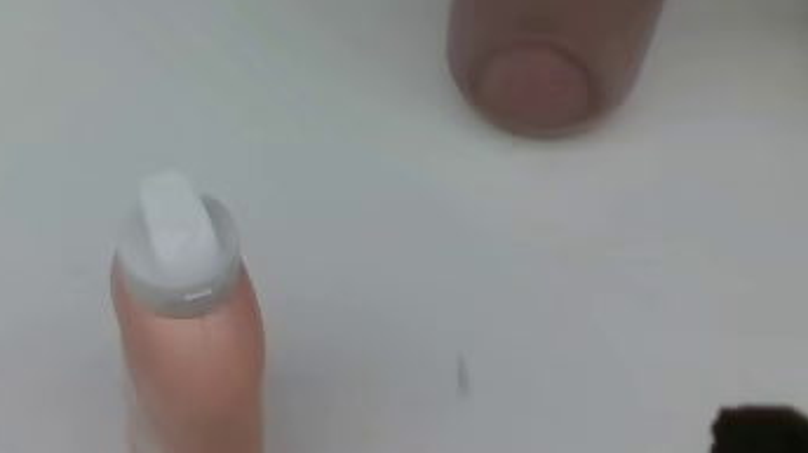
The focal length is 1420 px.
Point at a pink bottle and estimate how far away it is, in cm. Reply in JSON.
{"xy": [191, 390], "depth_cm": 32.1}
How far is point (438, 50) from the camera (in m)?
0.499
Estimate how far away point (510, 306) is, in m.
0.430
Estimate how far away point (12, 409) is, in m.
0.411
